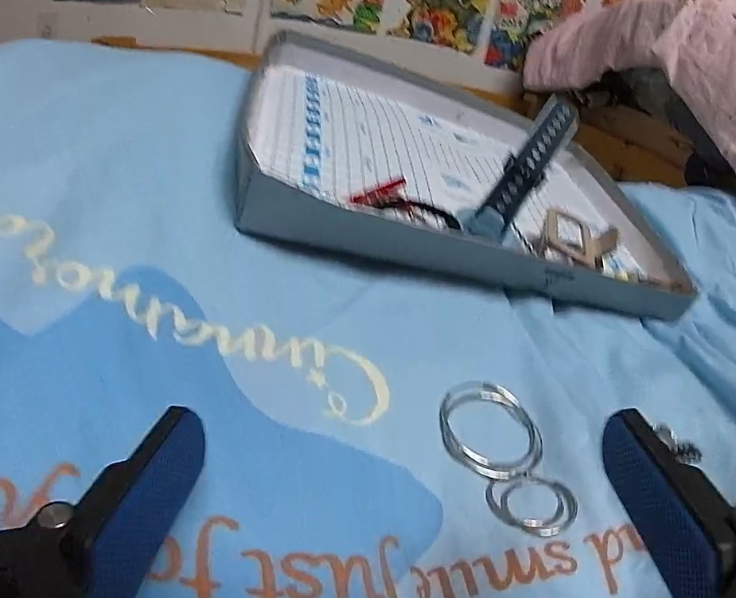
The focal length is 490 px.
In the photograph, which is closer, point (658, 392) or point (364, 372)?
point (364, 372)

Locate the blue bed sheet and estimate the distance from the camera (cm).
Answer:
(14, 166), 16.9 cm

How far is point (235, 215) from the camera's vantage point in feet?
0.795

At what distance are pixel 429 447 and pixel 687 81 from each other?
2.370ft

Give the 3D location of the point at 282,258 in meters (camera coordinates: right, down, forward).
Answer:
(-0.042, -0.020, 0.238)

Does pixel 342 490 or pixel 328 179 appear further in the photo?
pixel 328 179

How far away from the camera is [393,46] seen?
3.475 ft

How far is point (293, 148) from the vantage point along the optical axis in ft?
0.980

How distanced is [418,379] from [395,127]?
0.239 meters

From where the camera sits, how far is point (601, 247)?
29.5cm

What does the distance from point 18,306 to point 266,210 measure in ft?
0.409

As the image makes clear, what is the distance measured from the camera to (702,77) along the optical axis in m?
0.553

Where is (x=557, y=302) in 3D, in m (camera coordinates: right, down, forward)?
(0.123, 0.003, 0.303)

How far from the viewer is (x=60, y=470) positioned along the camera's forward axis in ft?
0.351

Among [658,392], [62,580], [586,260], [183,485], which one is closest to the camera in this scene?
[62,580]

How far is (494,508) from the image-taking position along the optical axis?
16.4 centimetres

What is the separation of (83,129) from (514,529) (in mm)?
265

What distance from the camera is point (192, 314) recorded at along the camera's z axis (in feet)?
0.614
